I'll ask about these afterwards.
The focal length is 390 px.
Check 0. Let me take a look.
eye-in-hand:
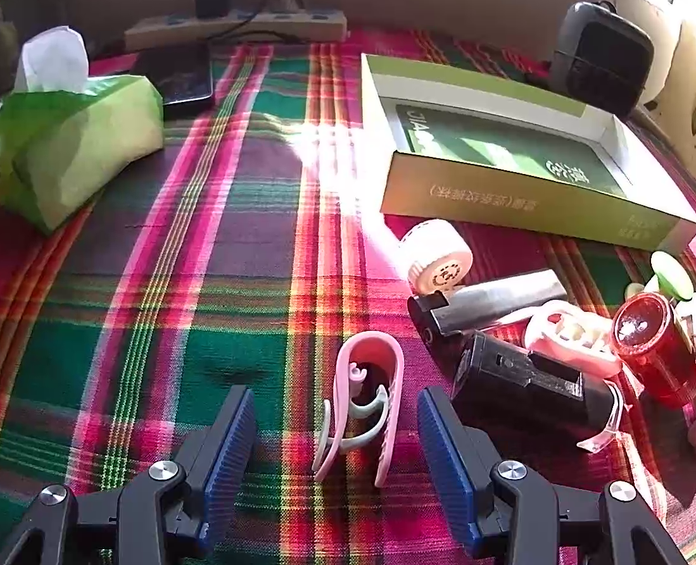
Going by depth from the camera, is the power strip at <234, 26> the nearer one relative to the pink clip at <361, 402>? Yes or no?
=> No.
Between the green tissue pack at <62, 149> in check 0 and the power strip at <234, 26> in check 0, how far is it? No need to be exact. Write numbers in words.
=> Two hundred ninety-one millimetres.
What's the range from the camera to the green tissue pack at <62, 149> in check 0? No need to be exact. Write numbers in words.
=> One hundred forty-four millimetres.
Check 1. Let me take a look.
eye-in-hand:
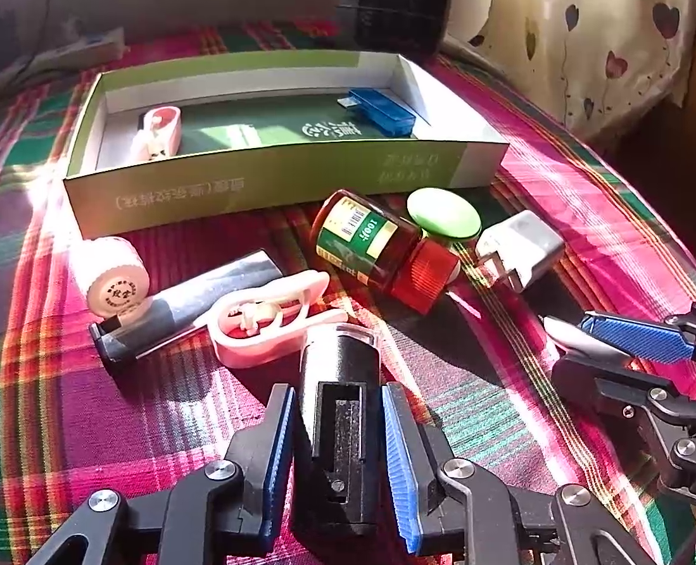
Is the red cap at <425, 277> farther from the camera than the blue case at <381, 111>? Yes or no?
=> No.
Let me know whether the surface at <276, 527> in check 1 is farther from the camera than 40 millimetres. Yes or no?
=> Yes.
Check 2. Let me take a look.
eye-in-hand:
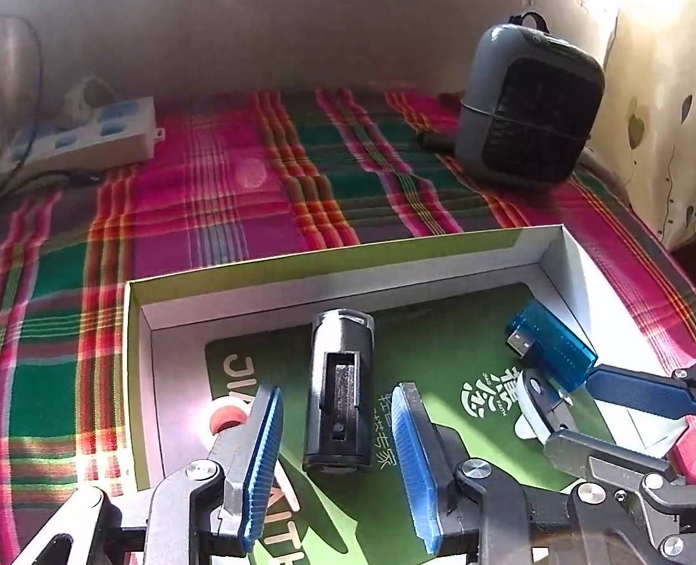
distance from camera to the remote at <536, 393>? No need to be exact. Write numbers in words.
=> One hundred fifty millimetres.
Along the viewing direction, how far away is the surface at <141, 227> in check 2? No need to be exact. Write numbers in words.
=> Two hundred nine millimetres.
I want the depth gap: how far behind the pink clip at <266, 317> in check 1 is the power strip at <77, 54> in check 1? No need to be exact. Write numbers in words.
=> One hundred fifty-two millimetres.
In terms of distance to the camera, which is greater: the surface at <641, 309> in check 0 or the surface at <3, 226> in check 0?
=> The surface at <3, 226> in check 0.
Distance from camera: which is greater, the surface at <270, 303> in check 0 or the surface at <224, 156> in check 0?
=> The surface at <224, 156> in check 0.
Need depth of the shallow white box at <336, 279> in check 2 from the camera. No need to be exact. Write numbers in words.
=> One hundred eighty-one millimetres.
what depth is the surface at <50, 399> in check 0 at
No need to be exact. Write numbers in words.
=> One hundred nine millimetres.
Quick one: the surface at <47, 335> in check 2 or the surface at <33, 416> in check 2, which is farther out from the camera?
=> The surface at <47, 335> in check 2.
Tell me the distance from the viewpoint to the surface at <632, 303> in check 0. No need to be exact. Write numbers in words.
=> One hundred thirty-two millimetres.
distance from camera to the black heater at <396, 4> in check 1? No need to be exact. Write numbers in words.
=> Three hundred twenty-three millimetres.
